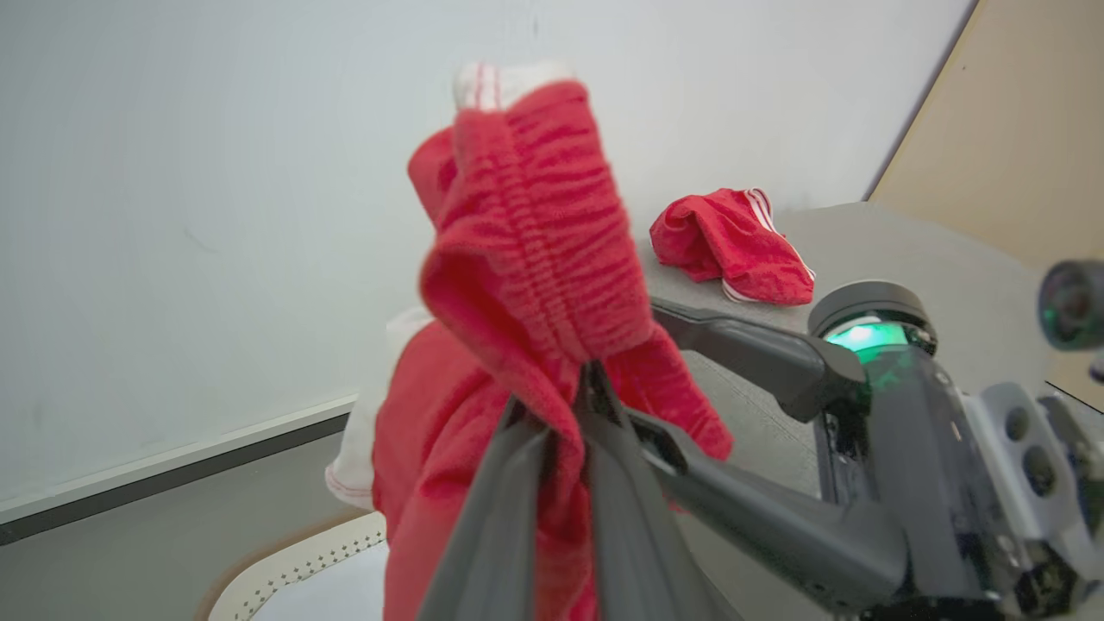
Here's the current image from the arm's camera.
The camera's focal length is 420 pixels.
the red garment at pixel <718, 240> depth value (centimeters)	51.9
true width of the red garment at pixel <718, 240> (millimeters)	175
